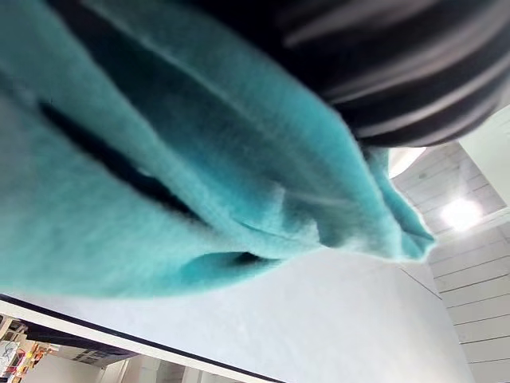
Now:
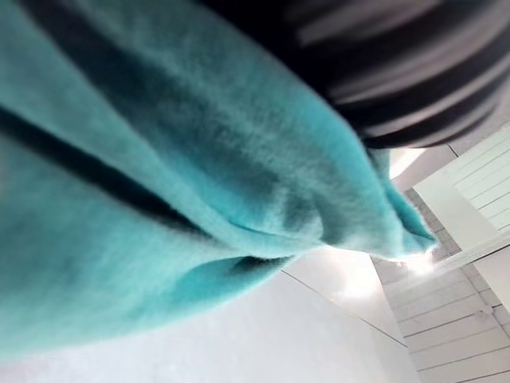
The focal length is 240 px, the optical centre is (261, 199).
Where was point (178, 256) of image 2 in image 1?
moved
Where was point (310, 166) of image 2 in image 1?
moved
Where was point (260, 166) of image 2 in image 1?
moved
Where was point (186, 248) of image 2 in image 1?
moved
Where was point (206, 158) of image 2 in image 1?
moved
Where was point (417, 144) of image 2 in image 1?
on the gripper
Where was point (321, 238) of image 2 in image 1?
on the gripper
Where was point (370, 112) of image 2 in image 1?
on the gripper
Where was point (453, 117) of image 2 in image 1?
on the gripper
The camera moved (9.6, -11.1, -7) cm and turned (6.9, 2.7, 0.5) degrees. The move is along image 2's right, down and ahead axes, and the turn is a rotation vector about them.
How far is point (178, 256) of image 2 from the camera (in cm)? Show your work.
Match in image 1: it moved, so can't triangulate
Depth by eye ≈ 6.0 cm
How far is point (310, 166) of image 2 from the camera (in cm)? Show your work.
Match in image 1: it moved, so can't triangulate
Depth by eye ≈ 6.1 cm
